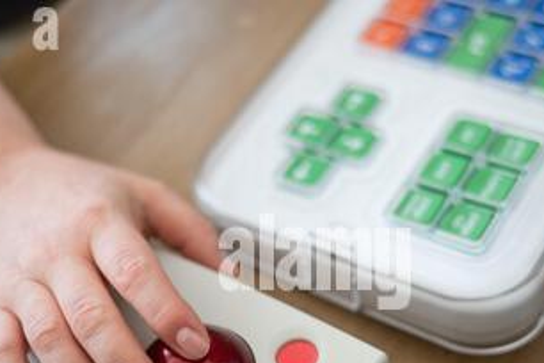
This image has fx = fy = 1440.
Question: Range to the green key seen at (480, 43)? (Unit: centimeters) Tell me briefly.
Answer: About 74.8 cm.

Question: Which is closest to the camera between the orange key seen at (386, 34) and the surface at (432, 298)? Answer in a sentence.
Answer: The surface at (432, 298) is nearer the lens.

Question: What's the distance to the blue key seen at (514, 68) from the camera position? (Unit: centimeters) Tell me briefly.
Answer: Close to 73.3 cm.

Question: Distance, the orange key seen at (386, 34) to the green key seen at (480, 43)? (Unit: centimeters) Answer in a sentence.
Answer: I get 5.3 cm.

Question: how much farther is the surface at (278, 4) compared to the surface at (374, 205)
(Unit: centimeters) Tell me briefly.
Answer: Roughly 14.0 cm farther from the camera.

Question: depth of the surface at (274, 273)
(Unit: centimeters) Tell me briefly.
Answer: Depth: 71.0 cm.

